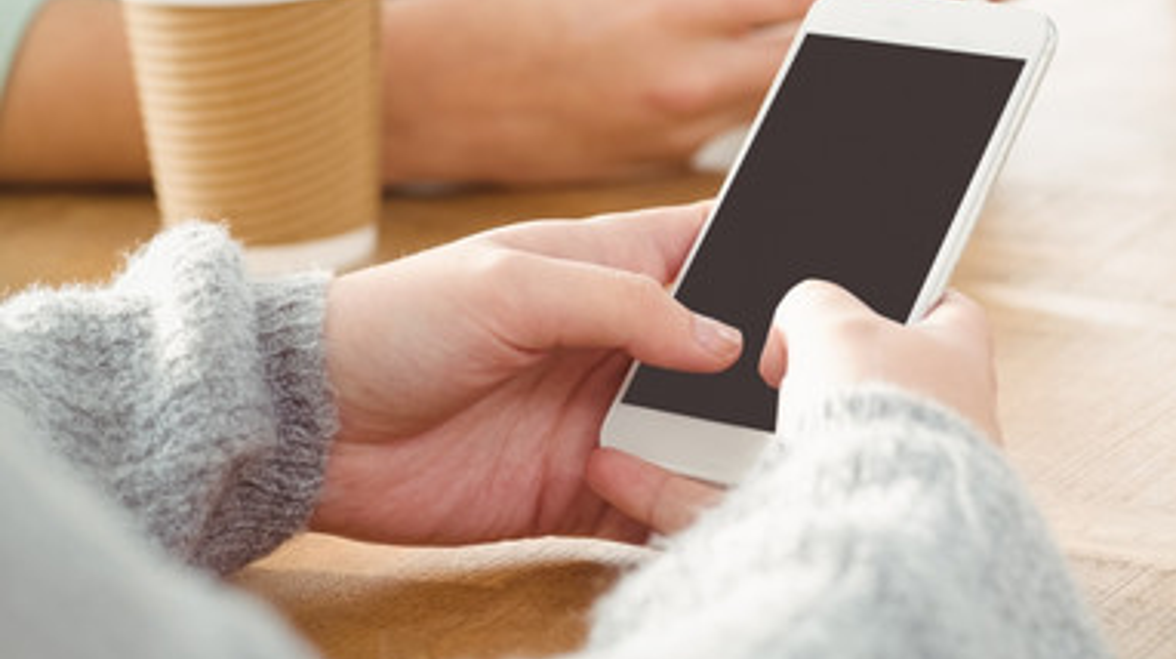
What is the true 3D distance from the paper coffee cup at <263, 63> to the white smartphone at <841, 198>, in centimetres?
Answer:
20.6 centimetres
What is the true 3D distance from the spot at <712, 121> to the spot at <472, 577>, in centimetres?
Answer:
26.4 centimetres
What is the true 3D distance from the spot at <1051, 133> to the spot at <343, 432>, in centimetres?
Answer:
31.4 centimetres
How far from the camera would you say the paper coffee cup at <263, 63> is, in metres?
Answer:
0.973 metres
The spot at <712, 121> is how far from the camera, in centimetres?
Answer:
104.9 centimetres
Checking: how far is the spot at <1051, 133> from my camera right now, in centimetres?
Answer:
106.9 centimetres
